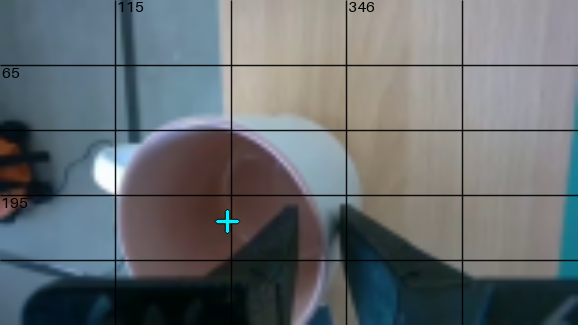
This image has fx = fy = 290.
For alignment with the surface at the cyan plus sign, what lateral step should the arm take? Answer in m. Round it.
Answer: 0.05 m to the left
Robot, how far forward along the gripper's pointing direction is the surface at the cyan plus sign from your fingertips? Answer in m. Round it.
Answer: About 0.06 m
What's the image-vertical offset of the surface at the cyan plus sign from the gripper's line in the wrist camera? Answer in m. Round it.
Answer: 0.04 m down
